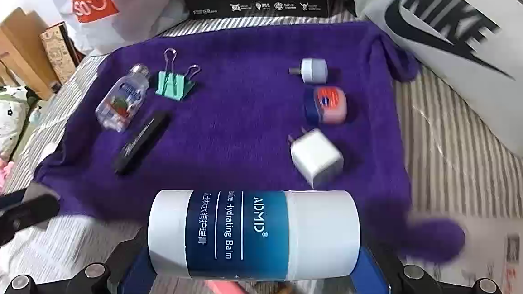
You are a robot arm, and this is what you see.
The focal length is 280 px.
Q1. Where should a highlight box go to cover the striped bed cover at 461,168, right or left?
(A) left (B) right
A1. B

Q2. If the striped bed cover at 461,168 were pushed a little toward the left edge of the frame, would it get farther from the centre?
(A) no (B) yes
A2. A

